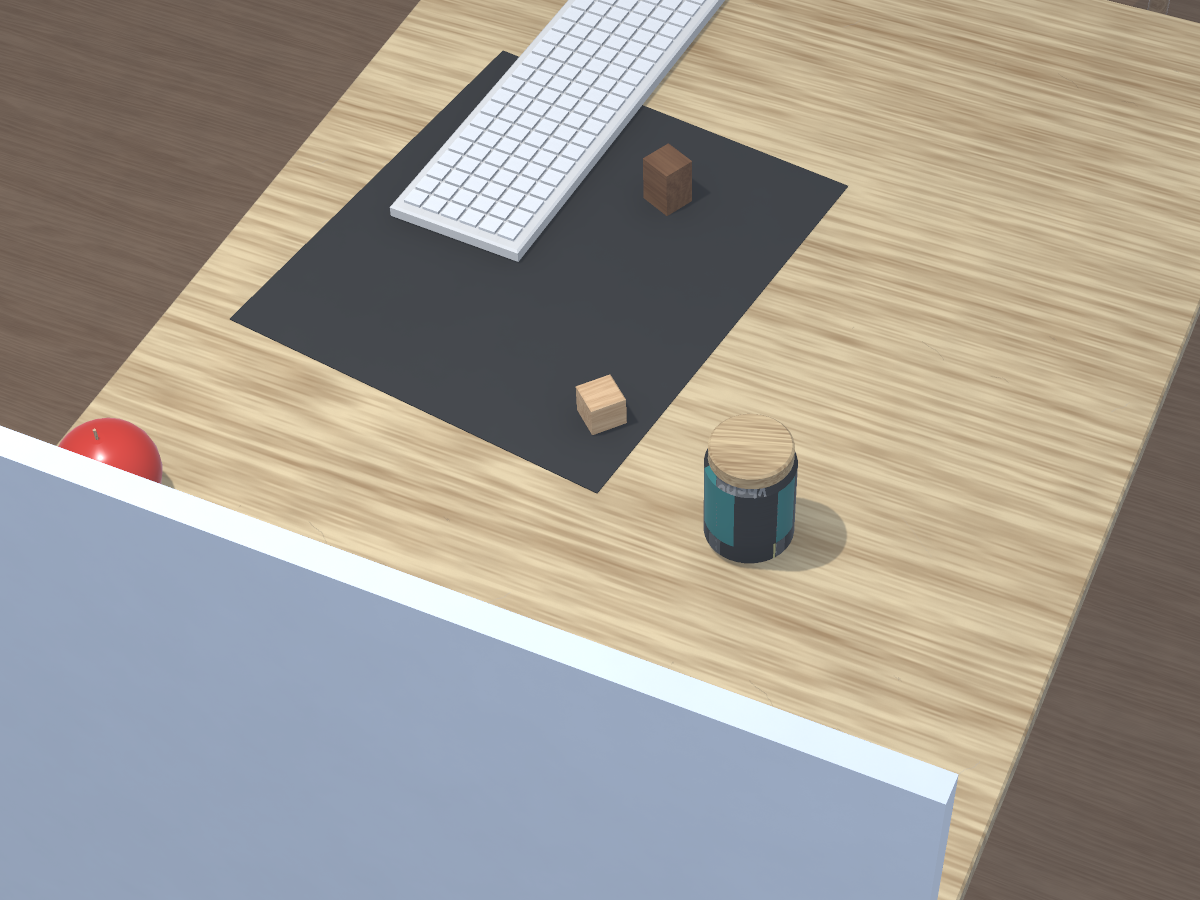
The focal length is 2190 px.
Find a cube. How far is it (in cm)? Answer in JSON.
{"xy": [601, 404], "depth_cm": 174.7}
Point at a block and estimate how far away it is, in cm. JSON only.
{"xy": [667, 179], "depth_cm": 189.8}
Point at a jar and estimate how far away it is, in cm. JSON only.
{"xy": [750, 488], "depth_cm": 160.7}
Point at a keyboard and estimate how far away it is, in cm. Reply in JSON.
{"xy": [549, 121], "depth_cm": 199.2}
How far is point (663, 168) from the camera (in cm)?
190.1
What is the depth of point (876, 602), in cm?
165.0
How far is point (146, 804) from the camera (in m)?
1.60
